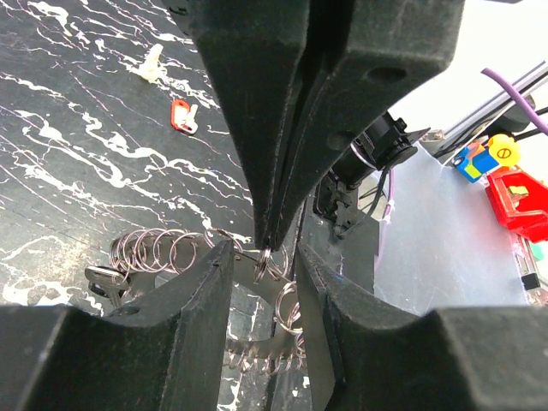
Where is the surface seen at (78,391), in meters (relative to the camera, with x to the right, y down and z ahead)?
(-0.020, 0.019, 0.035)

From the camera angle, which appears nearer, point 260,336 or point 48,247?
point 48,247

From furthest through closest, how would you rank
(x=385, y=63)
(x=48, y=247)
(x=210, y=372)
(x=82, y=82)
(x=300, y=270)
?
(x=82, y=82) > (x=48, y=247) > (x=300, y=270) > (x=210, y=372) > (x=385, y=63)

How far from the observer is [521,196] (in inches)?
29.92

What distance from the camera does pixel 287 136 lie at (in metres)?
0.100

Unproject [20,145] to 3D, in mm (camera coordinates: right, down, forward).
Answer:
(-226, -58, 304)

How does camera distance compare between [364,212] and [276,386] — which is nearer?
[276,386]

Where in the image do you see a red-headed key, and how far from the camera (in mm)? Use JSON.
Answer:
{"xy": [183, 116], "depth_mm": 417}

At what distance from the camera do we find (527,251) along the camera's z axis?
73.3cm

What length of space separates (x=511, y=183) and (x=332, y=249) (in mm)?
579

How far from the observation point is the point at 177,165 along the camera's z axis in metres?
0.380

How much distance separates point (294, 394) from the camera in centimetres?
32.0

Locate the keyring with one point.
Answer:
[162,249]

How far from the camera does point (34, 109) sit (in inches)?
12.92

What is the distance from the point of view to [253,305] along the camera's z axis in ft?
1.123

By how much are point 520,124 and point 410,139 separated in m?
1.441

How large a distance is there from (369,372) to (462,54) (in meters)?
0.721

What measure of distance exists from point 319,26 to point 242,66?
0.018m

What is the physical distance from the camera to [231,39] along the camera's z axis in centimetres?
6.0
